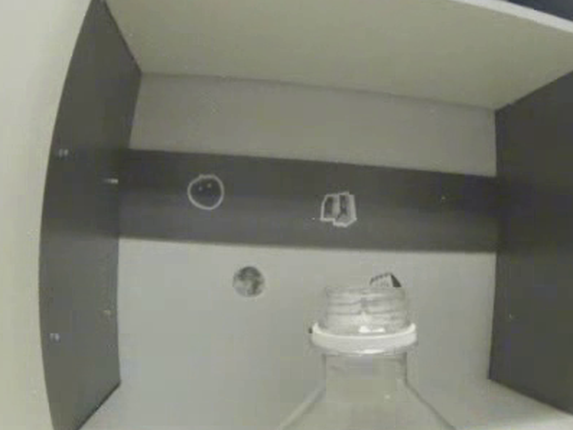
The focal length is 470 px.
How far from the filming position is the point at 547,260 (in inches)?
18.92

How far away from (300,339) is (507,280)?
0.291 metres

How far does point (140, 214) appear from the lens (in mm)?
552

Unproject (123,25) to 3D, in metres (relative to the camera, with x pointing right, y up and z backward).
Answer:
(-0.182, 0.228, -0.438)

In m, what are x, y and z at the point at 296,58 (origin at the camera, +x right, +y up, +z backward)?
(0.008, 0.211, -0.521)

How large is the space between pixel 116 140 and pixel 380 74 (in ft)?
1.092

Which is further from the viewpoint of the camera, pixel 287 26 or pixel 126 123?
pixel 126 123

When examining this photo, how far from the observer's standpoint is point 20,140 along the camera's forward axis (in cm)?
25.5

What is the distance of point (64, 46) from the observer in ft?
0.958

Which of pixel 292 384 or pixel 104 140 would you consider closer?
pixel 104 140

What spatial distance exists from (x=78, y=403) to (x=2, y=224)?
250mm

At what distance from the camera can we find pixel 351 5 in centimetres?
39.2

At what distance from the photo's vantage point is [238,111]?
1.889 ft

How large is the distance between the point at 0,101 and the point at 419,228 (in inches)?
20.08

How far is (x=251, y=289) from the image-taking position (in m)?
0.563

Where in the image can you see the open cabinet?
(321,322)

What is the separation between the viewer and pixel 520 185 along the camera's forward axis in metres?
0.552

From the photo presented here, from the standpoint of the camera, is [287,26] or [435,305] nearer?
[287,26]
